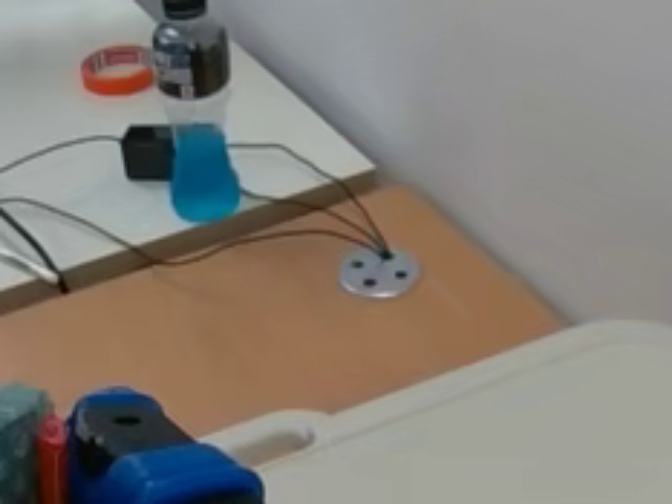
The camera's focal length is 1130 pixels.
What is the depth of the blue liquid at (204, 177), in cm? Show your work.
True size: about 9.2 cm
Edges: (204, 128), (204, 223)
Apparent size = 223 - 128 = 95 px
Depth = focal length * true size / apparent size = 1130 * 9.2 / 95 = 109.4 cm
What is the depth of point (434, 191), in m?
1.084
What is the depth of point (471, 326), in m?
0.956
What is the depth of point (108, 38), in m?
1.404
